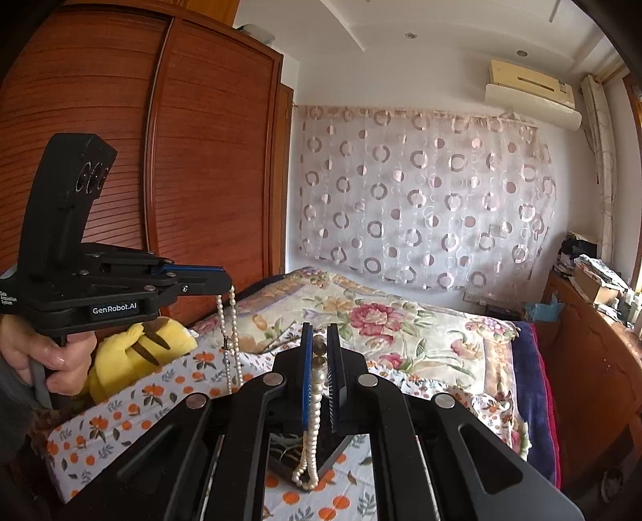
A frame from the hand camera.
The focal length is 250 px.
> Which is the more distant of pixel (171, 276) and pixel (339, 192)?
Pixel (339, 192)
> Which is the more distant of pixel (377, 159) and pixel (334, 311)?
Pixel (377, 159)
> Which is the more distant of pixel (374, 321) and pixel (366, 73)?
Pixel (366, 73)
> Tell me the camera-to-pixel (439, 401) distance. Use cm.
6 centimetres
